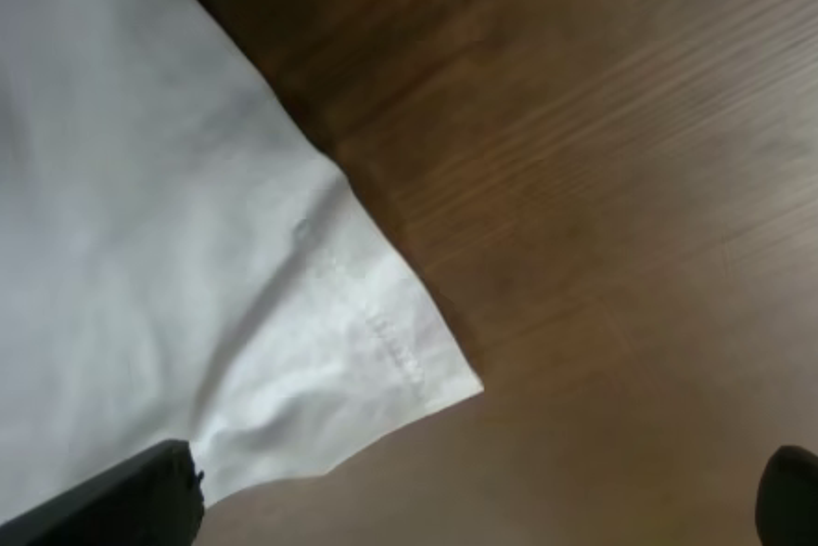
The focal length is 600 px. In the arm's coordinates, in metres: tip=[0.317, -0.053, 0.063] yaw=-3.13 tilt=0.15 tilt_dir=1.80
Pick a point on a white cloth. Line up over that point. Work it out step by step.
White cloth: at (156, 290)
Where the gripper would land: (471, 238)
Error right in the image ≈ -0.084 m
Error up in the image ≈ -0.015 m
Image right, in the arm's axes = (cos(yaw), sin(yaw)) = (cos(-3.13), sin(-3.13)) = (-1.000, -0.012)
Image up, in the arm's axes = (-sin(yaw), cos(yaw)) = (0.012, -1.000)
Move = error right · image right + error up · image up = -0.084 · (-1.000, -0.012) + (-0.015) · (0.012, -1.000) = (0.084, 0.016) m
Target = tip + move = (0.317, -0.053) + (0.084, 0.016) = (0.401, -0.037) m
Distance to move = √(0.084² + 0.016²) = 0.086 m
Lined up already (within 0.02 m)? 0.086 ≥ 0.02, so no
